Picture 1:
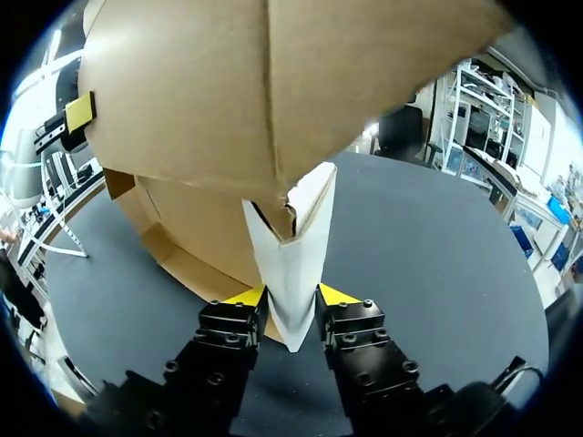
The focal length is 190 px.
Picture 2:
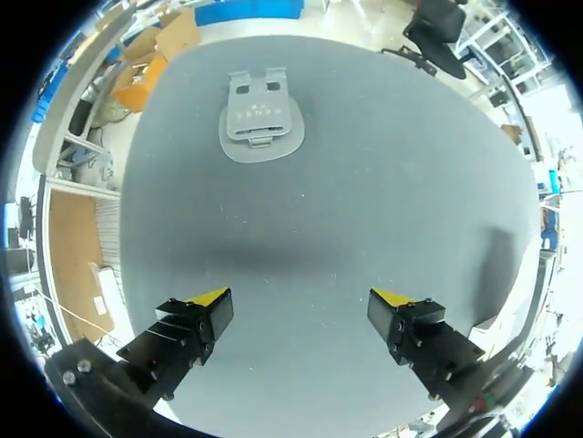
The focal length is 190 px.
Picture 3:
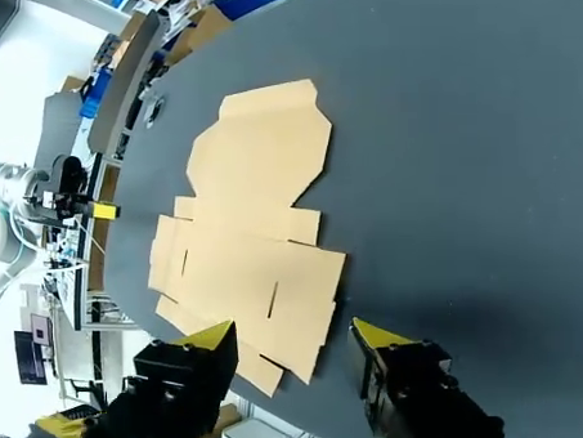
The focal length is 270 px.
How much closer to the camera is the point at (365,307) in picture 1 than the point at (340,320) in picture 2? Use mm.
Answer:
97 mm
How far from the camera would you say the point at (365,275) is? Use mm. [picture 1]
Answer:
185 mm
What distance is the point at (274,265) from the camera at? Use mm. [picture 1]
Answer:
77 mm
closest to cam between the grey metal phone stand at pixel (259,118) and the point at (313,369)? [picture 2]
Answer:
The grey metal phone stand at pixel (259,118)
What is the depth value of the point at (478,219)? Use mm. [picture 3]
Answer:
197 mm
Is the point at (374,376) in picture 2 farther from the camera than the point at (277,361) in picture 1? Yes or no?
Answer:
Yes
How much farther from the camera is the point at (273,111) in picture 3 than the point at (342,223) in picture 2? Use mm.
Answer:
188 mm
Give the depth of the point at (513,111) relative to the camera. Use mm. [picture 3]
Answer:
185 mm
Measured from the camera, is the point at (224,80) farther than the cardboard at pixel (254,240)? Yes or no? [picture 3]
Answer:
Yes
